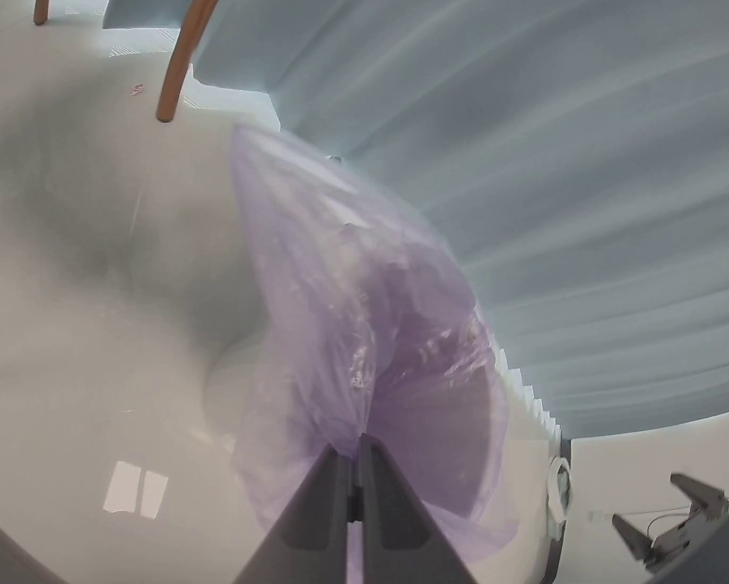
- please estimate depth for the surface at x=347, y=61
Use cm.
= 30
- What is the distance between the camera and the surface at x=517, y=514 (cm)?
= 83
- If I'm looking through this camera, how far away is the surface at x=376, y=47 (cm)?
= 27
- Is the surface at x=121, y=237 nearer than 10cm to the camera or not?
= no
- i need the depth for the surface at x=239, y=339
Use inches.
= 13
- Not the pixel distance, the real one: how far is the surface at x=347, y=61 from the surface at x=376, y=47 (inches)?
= 2
